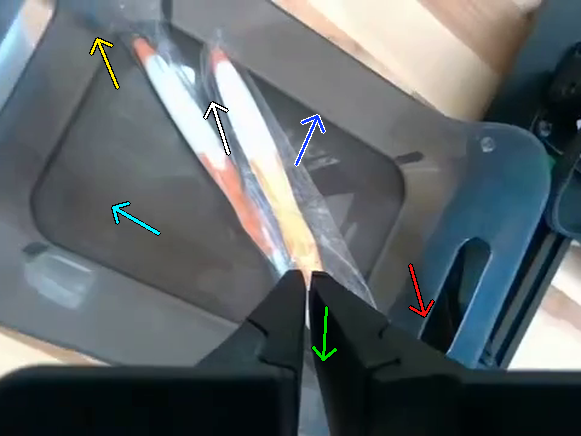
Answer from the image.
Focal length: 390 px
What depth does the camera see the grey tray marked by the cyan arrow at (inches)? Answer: 7.3 inches
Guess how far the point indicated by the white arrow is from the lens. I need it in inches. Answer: 7.6 inches
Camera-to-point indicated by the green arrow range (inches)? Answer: 3.4 inches
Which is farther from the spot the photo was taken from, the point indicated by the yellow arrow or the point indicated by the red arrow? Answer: the point indicated by the red arrow
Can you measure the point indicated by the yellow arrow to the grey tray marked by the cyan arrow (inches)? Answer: 3.1 inches
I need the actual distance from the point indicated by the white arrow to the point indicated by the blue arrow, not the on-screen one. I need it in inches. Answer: 2.3 inches
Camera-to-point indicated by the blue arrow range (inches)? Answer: 8.4 inches
